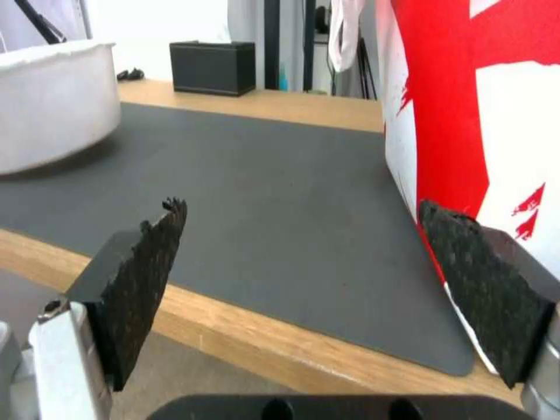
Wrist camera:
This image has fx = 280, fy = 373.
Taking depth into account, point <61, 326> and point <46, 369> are 0.009 m apart.
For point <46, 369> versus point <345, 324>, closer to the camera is point <46, 369>.
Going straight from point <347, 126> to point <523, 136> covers 0.419 m.
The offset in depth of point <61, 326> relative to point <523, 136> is -0.071 m.
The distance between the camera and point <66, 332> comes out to 0.068 m.
